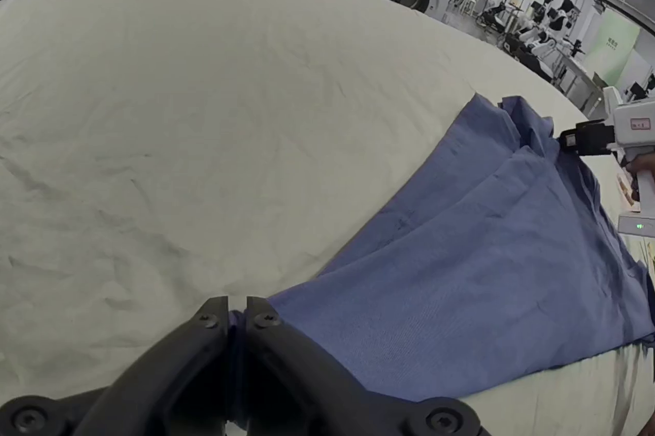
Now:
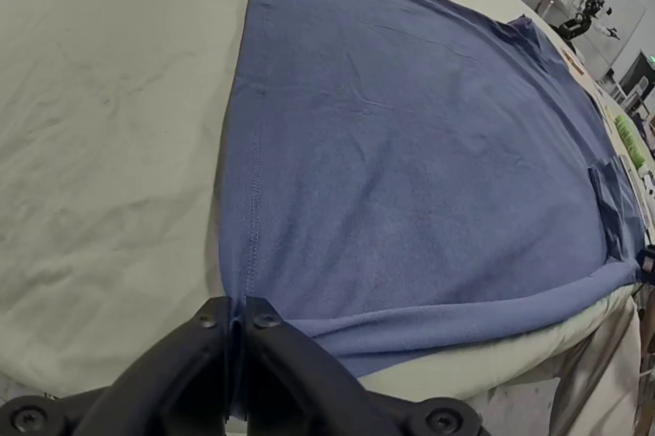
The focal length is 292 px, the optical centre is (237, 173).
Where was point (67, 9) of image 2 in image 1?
[140, 102]
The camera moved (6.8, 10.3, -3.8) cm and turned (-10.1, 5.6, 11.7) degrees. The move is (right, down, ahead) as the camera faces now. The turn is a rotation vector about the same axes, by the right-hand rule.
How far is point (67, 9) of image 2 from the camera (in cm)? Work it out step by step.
Same point in image 1: (140, 102)
Lens distortion: too large to triangulate
Depth by eye ≈ 25.6 cm
